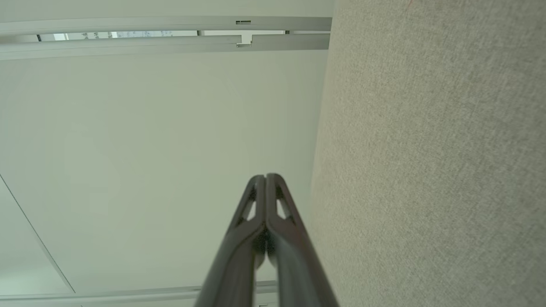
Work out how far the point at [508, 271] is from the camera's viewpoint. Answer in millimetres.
Approximately 149 mm.
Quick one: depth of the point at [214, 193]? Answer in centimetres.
Approximately 94.3 cm.
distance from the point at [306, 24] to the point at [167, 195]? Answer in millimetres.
Around 667 mm.
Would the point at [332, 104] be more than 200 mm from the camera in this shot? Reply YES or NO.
YES
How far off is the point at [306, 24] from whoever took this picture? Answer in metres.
About 0.700 m from the camera.
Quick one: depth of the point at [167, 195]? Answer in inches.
Close to 36.7 in.
